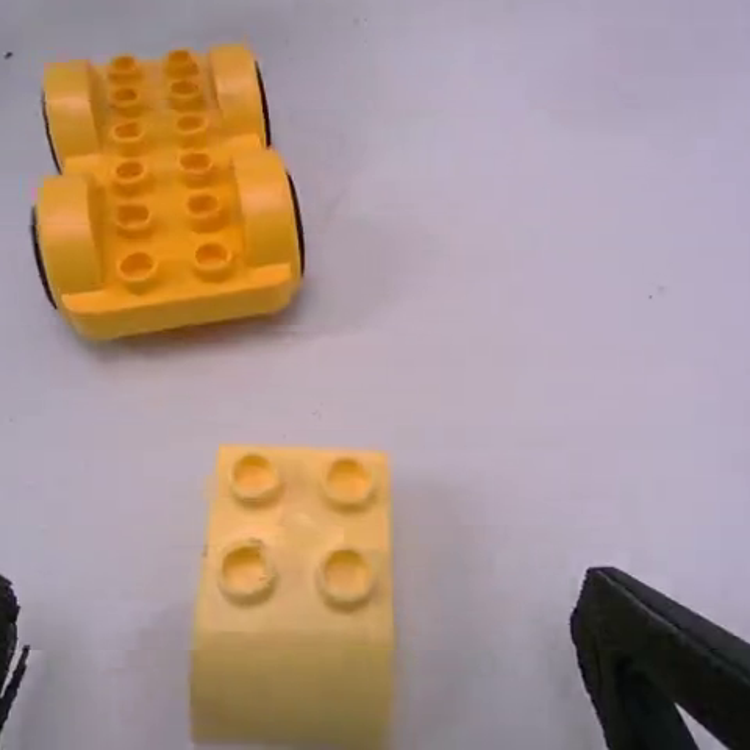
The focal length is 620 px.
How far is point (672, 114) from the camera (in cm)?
20.0
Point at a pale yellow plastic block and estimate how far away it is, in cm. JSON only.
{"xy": [291, 664], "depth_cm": 9.0}
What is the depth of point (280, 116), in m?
0.201
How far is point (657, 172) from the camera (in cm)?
18.4
